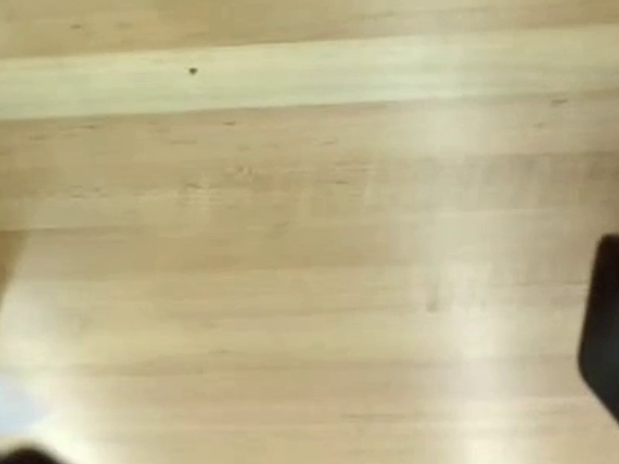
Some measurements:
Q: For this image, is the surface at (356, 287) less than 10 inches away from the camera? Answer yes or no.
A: no
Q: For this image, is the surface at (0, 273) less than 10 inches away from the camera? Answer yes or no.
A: no
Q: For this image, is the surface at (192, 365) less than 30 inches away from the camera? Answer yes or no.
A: yes
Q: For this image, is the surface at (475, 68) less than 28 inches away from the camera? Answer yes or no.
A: yes
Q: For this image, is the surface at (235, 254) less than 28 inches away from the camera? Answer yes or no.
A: yes
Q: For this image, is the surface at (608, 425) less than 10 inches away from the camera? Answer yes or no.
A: no
